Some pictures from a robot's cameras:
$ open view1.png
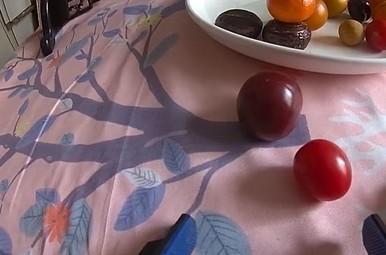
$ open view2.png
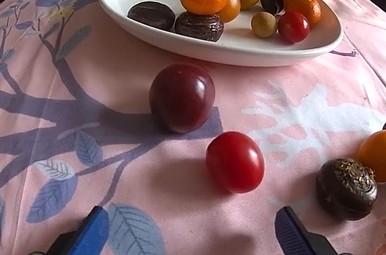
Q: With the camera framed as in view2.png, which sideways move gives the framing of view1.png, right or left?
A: Left
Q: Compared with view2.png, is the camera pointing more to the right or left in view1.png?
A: Left
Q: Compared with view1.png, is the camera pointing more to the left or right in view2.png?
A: Right
